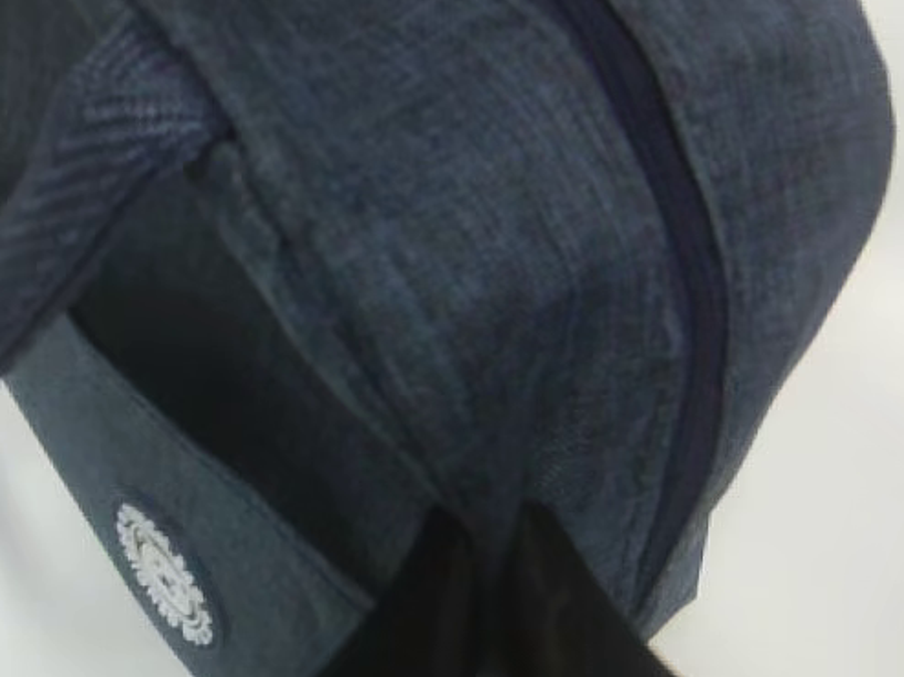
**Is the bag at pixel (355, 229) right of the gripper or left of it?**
left

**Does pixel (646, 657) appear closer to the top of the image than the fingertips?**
no

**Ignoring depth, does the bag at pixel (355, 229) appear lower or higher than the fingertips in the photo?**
higher

